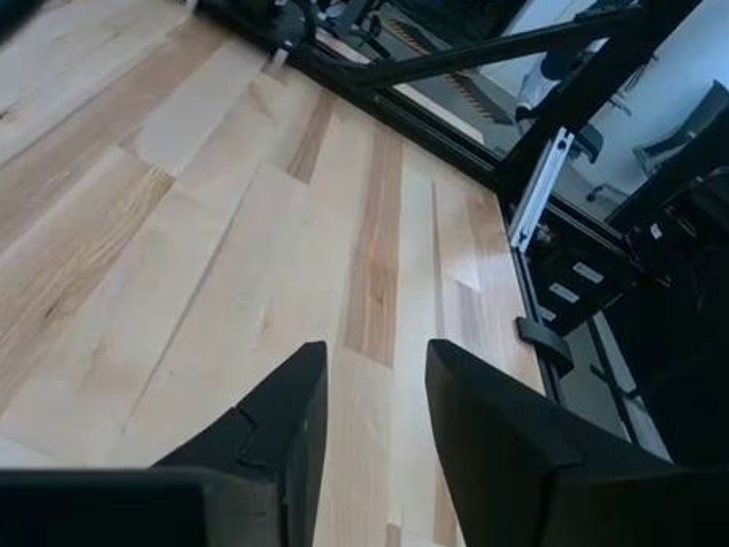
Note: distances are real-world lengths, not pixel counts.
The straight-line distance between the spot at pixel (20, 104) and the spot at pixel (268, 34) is 317 mm.
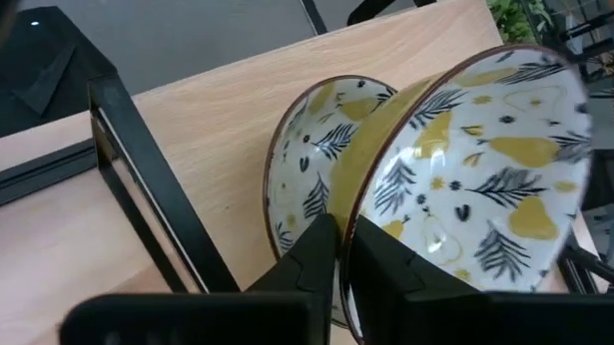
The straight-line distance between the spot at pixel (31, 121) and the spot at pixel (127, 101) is 517 mm.
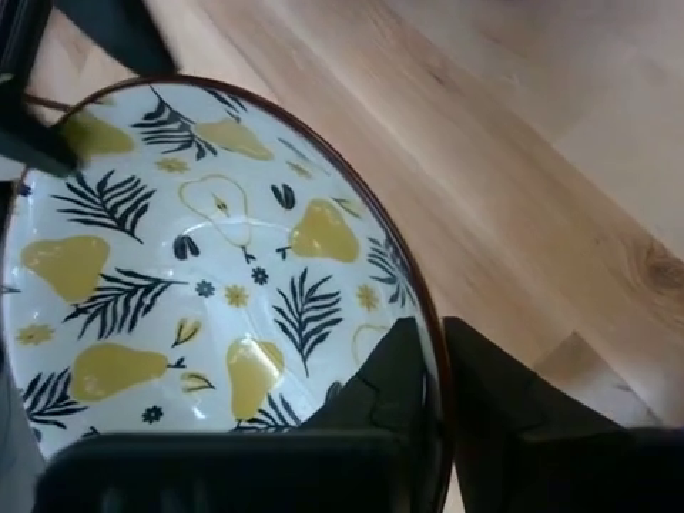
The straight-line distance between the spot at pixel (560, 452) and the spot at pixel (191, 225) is 120 mm.
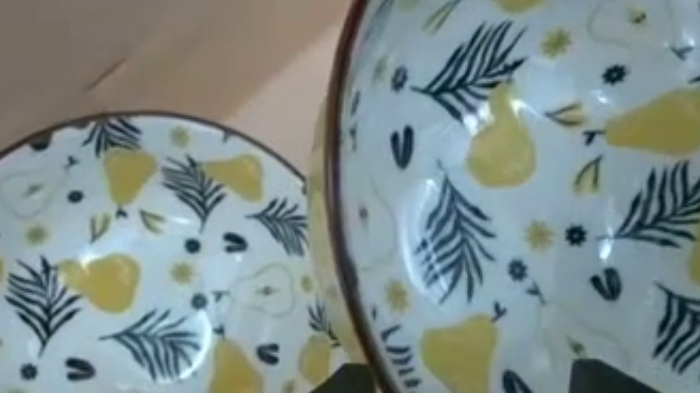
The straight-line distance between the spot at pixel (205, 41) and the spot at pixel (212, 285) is 98 mm.
